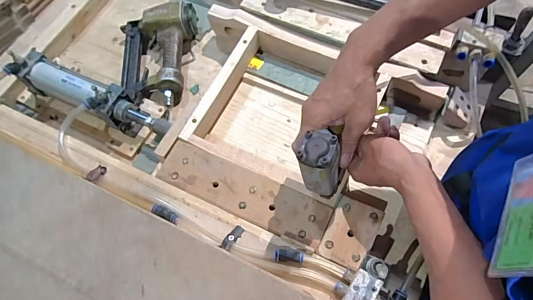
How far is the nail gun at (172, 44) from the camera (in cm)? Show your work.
Edges: (168, 1), (168, 108)
Actual span ≈ 21.7 cm
Span in pixels = 108 - 1 = 107 px
Focal length ≈ 320 px
Depth = focal length × actual span / span in pixels = 320 × 21.7 / 107 = 64.9 cm
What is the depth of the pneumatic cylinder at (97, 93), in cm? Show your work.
Edges: (12, 60), (167, 130)
Actual span ≈ 31.9 cm
Span in pixels = √((167 - 12)² + (130 - 60)²) = 170 px
Depth = focal length × actual span / span in pixels = 320 × 31.9 / 170 = 60.0 cm
